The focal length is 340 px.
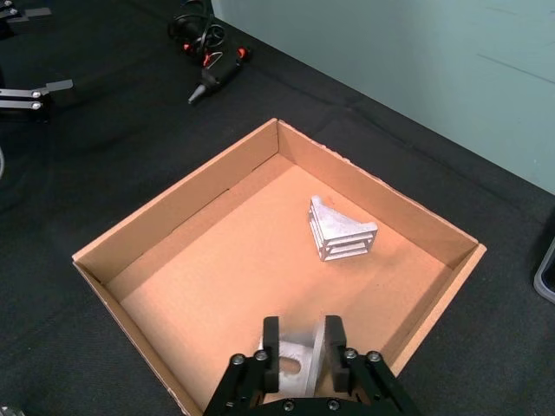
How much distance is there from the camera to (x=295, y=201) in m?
0.31

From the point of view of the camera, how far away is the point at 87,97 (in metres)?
0.41

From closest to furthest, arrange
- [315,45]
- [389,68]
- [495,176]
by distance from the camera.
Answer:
[495,176]
[389,68]
[315,45]

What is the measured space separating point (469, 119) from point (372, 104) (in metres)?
0.33

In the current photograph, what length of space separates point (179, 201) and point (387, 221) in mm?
172

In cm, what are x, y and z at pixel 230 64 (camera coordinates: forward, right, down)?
(41.5, -5.7, -17.6)

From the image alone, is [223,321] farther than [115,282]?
No

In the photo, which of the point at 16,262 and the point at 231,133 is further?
the point at 231,133

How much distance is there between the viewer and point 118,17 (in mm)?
532

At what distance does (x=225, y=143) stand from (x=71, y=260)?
17.8 cm

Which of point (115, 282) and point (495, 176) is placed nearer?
point (115, 282)

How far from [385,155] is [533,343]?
19.4 centimetres

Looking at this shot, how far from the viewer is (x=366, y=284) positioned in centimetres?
25.7

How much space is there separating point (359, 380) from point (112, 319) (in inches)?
7.59

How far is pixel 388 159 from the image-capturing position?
0.34m

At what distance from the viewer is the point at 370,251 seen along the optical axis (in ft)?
0.90

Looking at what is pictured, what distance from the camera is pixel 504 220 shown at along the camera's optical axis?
0.29 meters

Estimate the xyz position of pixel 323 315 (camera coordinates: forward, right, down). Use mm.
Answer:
(243, 34, 76)

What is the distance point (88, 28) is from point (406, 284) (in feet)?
1.86

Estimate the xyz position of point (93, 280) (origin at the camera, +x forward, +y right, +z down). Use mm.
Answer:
(237, -128, 50)

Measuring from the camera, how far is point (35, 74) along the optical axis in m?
0.44

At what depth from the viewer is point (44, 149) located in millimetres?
356

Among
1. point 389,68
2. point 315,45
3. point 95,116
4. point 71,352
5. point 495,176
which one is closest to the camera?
point 71,352
